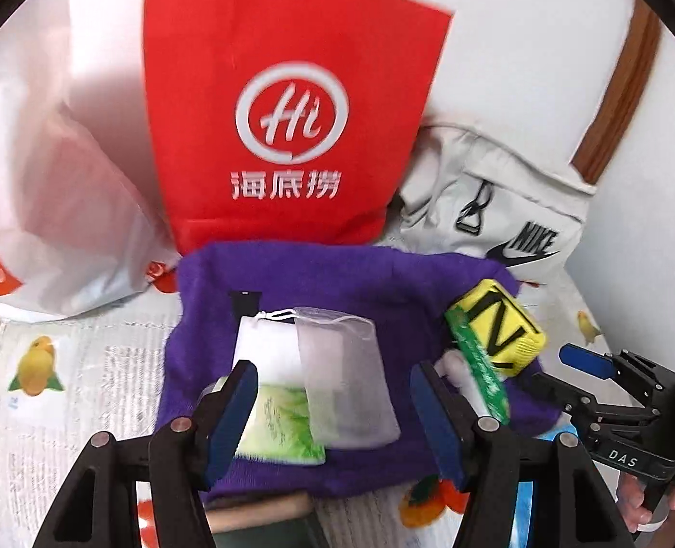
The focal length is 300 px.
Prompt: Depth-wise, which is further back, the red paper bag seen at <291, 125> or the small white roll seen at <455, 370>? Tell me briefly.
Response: The small white roll is the farther one.

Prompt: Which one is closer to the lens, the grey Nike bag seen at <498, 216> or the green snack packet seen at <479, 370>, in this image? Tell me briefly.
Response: The green snack packet is closest.

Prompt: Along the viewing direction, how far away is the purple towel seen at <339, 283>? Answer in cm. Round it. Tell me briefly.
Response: 28 centimeters from the camera.

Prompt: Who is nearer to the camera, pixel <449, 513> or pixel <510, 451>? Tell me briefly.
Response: That would be pixel <510, 451>.

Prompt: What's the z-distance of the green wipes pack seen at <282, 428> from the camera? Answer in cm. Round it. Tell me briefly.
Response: Looks like 16 centimeters.

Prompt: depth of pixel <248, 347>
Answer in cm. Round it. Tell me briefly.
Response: The camera is 20 centimeters from pixel <248, 347>.

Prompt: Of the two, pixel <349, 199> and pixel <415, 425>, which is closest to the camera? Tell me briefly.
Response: Pixel <415, 425>, I think.

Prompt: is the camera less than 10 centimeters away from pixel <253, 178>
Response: no

